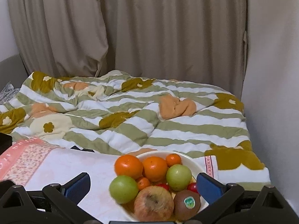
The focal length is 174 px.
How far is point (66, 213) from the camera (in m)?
0.064
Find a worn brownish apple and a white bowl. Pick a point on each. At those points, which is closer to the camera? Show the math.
Worn brownish apple: at (153, 203), depth ≈ 27.7 cm
White bowl: at (191, 164), depth ≈ 38.8 cm
Compare the depths: 27.7 < 38.8
Answer: worn brownish apple
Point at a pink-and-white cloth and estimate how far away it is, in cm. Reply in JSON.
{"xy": [75, 163], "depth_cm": 44.4}
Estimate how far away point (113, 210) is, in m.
0.336
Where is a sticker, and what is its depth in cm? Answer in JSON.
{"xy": [187, 202], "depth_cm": 29.2}
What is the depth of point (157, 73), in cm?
143.2
